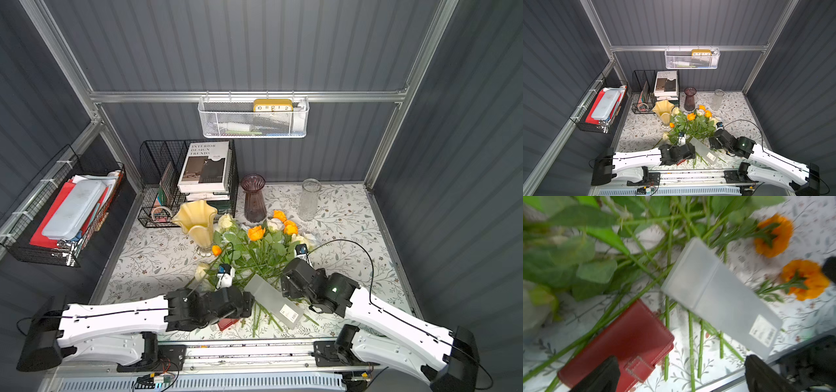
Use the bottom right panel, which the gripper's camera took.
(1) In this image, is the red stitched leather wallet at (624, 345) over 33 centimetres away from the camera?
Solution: Nope
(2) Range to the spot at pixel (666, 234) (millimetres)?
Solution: 206 millimetres
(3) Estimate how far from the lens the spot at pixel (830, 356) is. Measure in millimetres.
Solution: 258 millimetres
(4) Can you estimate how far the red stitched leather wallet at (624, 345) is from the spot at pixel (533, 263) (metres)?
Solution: 0.113 metres
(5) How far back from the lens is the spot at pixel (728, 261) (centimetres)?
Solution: 24.5 centimetres
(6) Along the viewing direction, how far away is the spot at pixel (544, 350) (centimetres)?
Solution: 15.5 centimetres
